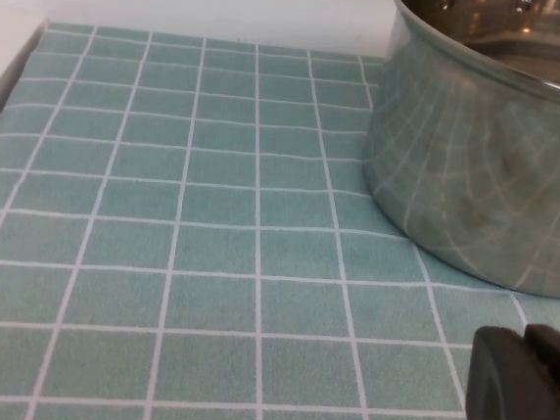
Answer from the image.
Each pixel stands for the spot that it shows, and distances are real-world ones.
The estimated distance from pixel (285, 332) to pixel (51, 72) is 326 millimetres.
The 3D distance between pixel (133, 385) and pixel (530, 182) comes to 222 millimetres.
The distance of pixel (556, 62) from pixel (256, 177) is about 260 millimetres.
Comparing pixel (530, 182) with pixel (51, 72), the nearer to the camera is pixel (530, 182).
